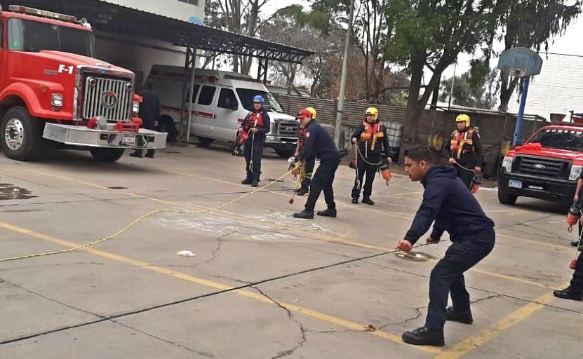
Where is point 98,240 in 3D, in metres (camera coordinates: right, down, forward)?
(-2.09, 0.66, 7.72)

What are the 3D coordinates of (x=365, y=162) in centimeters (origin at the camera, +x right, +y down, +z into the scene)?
(139, -33, 1317)

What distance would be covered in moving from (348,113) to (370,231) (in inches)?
622

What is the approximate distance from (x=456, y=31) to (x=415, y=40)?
1.43 metres

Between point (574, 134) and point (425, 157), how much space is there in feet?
35.9

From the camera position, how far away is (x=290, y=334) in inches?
206

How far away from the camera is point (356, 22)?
1006 inches

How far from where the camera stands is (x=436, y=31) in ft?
68.6

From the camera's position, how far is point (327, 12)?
23608 millimetres

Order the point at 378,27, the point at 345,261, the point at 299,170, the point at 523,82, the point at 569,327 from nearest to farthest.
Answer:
the point at 569,327, the point at 345,261, the point at 299,170, the point at 523,82, the point at 378,27

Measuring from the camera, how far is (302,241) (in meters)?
8.80

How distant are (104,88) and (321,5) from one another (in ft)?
38.3

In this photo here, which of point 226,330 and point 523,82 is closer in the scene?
point 226,330

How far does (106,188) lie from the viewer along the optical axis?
38.3 ft

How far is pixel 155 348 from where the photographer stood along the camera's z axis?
4.70 metres

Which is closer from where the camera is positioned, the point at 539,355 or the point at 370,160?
the point at 539,355

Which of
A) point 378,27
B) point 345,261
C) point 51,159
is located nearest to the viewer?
point 345,261

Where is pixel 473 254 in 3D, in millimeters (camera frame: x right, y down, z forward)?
(1388, 567, 5308)

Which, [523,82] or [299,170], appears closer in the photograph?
[299,170]

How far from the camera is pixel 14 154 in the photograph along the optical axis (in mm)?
13711

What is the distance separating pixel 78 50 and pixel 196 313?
1057cm

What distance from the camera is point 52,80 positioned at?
43.6 feet

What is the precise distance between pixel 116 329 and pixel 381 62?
2262 centimetres
